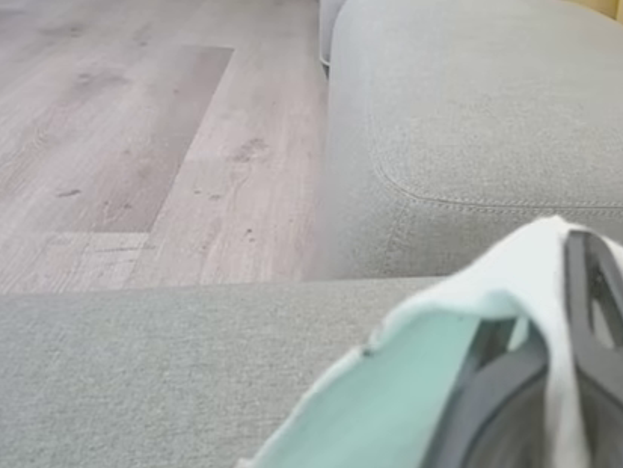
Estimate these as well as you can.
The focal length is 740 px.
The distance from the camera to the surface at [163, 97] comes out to 187 centimetres.
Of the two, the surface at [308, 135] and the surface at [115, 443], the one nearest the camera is the surface at [115, 443].
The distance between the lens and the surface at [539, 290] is 9 centimetres.
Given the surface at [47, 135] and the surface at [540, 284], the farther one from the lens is the surface at [47, 135].
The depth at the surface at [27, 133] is 163 centimetres.
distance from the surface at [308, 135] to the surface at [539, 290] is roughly 161 centimetres
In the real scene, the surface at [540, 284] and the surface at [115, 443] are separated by 23 centimetres, point to point.
